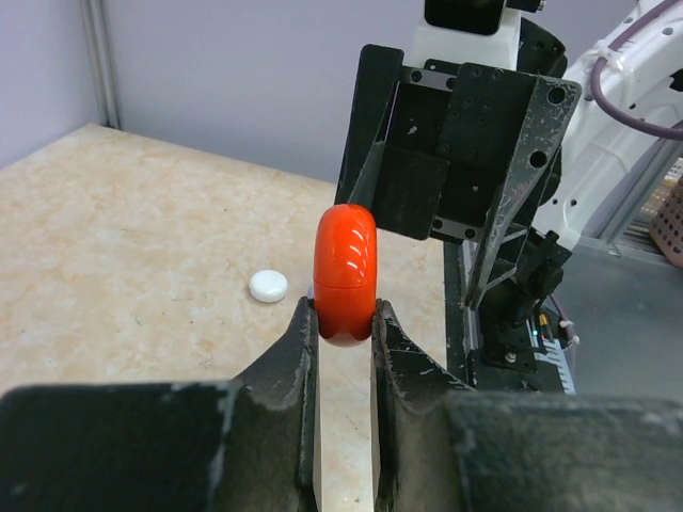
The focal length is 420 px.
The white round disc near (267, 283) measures five centimetres across.
